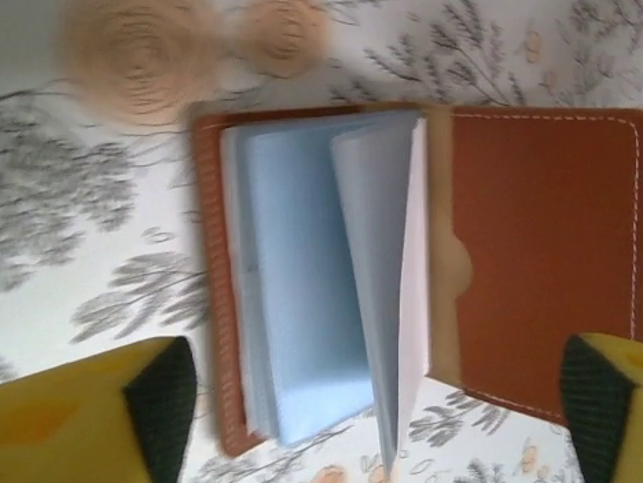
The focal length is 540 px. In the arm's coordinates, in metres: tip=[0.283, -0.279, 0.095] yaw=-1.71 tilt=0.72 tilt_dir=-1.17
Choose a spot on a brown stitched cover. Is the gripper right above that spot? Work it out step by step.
Brown stitched cover: at (542, 191)
Spot straight below the gripper: (215, 263)
Error right in the picture ≈ 0.078 m
Error up in the picture ≈ 0.019 m
Picture right, in the arm's axes = (cos(yaw), sin(yaw)) = (cos(-1.71), sin(-1.71)) = (-0.139, -0.990)
Picture up, in the arm's axes = (-sin(yaw), cos(yaw)) = (0.990, -0.139)
Move = error right × picture right + error up × picture up = 0.078 × (-0.139, -0.990) + 0.019 × (0.990, -0.139) = (0.008, -0.080) m
New position = tip + move = (0.283, -0.279) + (0.008, -0.080) = (0.291, -0.359) m
Distance to move = √(0.008² + (-0.080)²) = 0.080 m
Lined up (within 0.02 m)? 0.080 ≥ 0.02, so no
